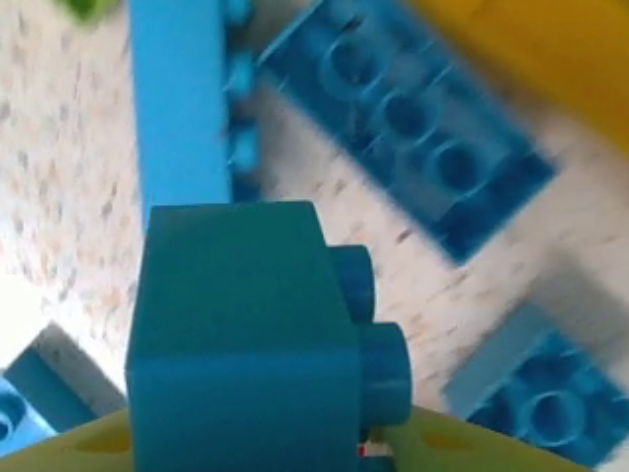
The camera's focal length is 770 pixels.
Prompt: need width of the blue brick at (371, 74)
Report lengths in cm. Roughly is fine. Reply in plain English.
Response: The physical width of the blue brick at (371, 74) comes out to 3 cm.

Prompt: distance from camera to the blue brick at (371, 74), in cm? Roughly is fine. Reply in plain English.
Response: Looking through the camera, the blue brick at (371, 74) is about 17 cm away.

